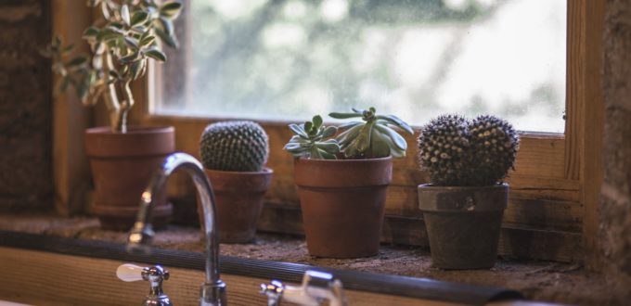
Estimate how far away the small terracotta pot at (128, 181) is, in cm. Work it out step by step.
Edges: (130, 128), (130, 228)
Real size ≈ 12.6 cm
Size in the image = 228 - 128 = 100 px
Focal length ≈ 1370 px
Depth = focal length · real size / size in the image = 1370 · 12.6 / 100 = 172.6 cm
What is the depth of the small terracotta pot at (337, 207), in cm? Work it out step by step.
Edges: (343, 159), (343, 258)
Real size ≈ 10.9 cm
Size in the image = 258 - 159 = 99 px
Depth = focal length · real size / size in the image = 1370 · 10.9 / 99 = 150.8 cm
